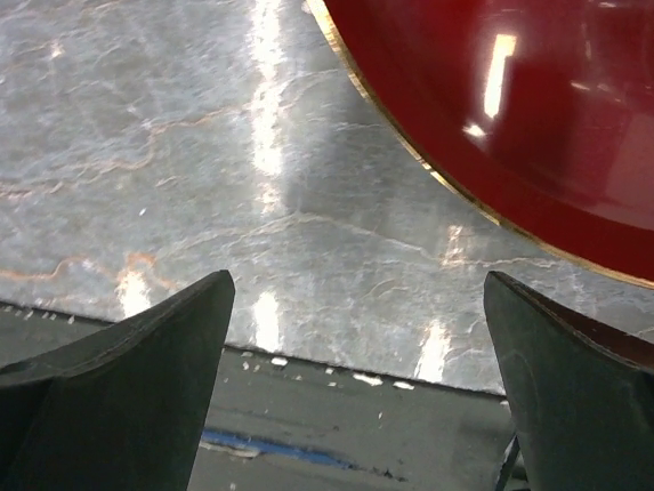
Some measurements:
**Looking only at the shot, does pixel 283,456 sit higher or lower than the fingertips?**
In the shot, pixel 283,456 appears lower than the fingertips.

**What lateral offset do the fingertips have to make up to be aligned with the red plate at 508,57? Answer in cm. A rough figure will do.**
5 cm right, roughly.

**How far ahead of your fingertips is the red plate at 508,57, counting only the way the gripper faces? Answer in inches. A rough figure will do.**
Close to 2 in.

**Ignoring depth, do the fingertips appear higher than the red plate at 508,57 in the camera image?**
No.

